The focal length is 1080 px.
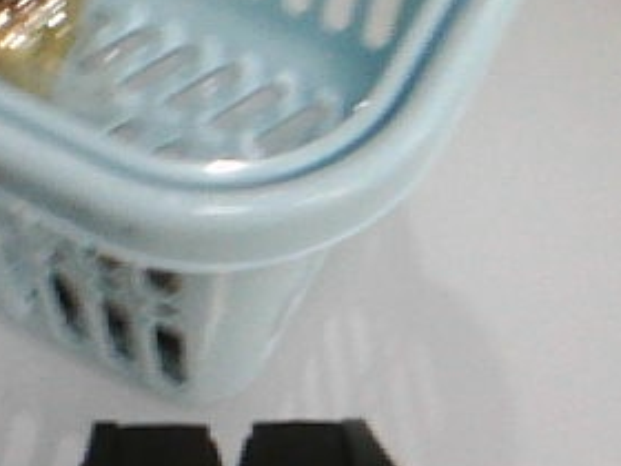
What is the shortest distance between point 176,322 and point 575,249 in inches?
7.52

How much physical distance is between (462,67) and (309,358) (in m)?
0.180

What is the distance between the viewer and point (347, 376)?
1.329 ft

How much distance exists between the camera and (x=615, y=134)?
0.469 metres

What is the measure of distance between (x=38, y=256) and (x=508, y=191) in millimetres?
209

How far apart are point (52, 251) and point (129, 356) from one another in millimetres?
69

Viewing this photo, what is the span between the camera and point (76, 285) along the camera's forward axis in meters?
0.326

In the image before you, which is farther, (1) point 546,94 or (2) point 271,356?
(1) point 546,94

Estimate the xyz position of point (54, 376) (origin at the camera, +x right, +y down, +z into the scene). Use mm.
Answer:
(-95, 53, 398)

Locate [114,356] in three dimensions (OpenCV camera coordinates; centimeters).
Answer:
(-6.8, 4.3, 37.2)

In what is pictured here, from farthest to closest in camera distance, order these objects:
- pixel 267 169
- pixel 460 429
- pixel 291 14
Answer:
pixel 291 14 → pixel 460 429 → pixel 267 169

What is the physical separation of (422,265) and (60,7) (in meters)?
0.175

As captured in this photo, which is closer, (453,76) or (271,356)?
(453,76)

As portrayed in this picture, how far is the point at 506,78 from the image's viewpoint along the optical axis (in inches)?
18.89

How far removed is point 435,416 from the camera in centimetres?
39.9

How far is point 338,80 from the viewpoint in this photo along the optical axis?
46.3cm

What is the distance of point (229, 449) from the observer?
39.0cm

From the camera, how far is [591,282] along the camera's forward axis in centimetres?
43.2

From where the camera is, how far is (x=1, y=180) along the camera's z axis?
0.768 ft

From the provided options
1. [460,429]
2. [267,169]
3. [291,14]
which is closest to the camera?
[267,169]

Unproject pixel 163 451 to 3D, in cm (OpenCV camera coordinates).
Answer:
(-1.4, 2.1, 10.5)

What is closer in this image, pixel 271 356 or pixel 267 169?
pixel 267 169

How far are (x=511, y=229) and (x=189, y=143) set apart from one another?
0.442 feet
